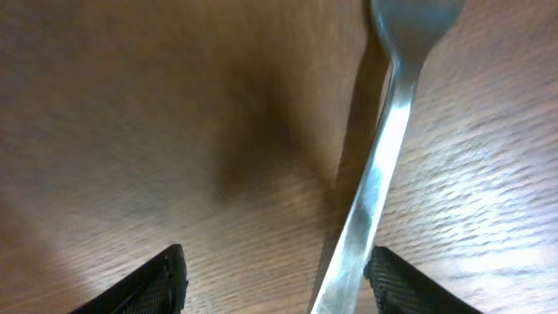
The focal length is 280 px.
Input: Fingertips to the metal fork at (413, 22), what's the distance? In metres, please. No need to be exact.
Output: 0.08 m.
